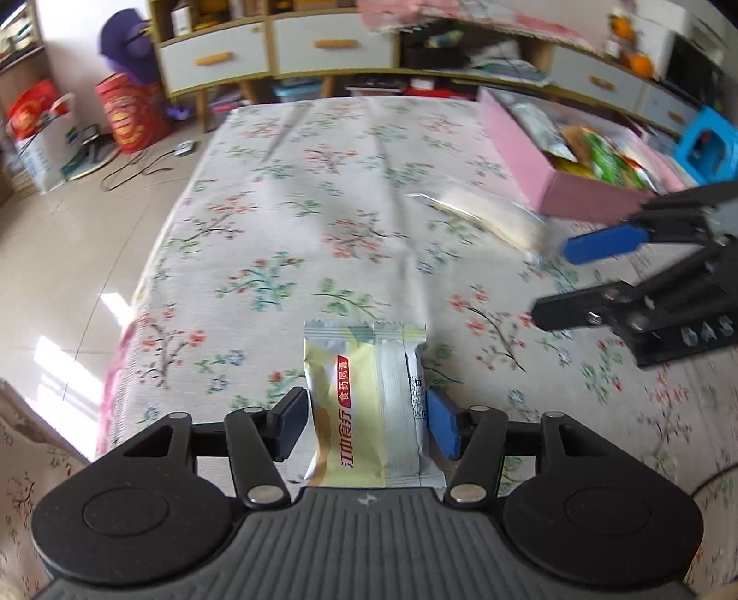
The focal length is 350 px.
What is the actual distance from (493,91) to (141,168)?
114.6 centimetres

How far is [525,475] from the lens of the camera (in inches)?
5.68

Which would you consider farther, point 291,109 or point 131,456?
point 291,109

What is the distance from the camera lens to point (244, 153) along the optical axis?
1.008 ft

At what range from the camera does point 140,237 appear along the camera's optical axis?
72.7cm

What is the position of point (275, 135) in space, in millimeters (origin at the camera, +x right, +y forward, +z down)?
(-99, 329, -196)

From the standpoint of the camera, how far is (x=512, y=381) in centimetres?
17.5

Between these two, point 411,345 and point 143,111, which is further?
point 143,111

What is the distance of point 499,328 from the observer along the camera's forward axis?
7.65 inches

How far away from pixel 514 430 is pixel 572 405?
0.105m

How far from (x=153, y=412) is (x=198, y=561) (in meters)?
0.155

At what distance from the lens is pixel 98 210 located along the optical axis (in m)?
0.823

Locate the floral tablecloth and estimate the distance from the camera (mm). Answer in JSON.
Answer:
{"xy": [286, 221], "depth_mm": 243}

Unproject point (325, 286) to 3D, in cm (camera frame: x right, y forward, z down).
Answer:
(-2.5, 21.1, -1.8)

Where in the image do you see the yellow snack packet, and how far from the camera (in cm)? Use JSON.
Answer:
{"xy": [364, 406], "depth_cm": 14.5}

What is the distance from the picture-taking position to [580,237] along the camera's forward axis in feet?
0.597

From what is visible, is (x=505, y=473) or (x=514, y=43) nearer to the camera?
(x=505, y=473)

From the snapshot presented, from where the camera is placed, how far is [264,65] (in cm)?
84.5

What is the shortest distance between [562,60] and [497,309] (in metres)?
1.206
